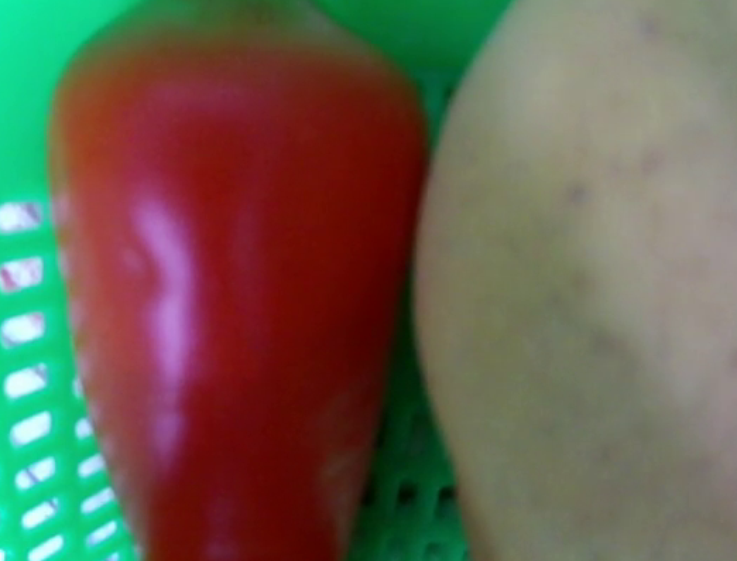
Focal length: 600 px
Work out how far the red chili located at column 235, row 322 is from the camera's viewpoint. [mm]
The red chili located at column 235, row 322 has a depth from the camera of 53 millimetres.
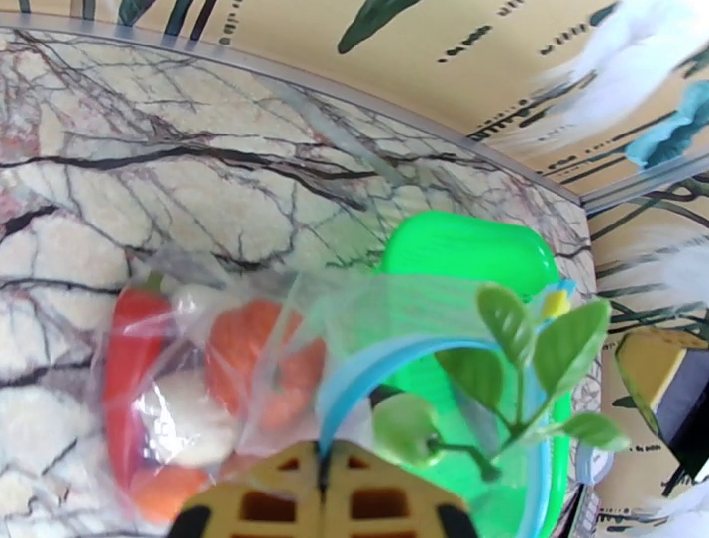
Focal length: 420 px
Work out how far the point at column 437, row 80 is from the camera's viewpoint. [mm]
The point at column 437, row 80 has a depth from the camera of 447 millimetres.
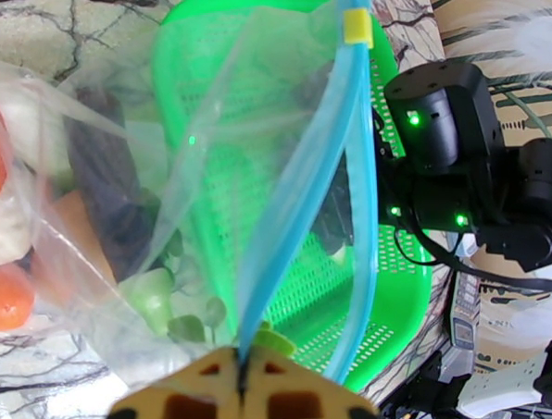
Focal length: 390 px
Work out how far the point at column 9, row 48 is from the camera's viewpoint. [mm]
The point at column 9, row 48 has a depth from the camera of 245 millimetres.
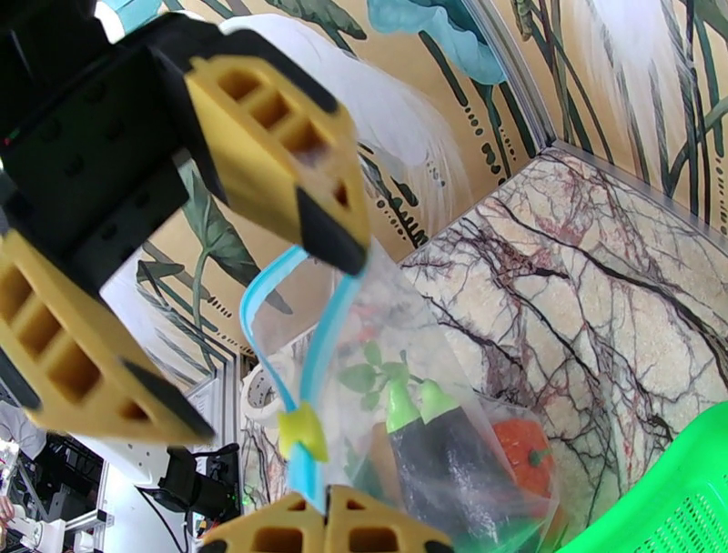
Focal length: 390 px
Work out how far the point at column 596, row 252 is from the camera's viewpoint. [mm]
The point at column 596, row 252 has a depth from the camera of 359 millimetres.
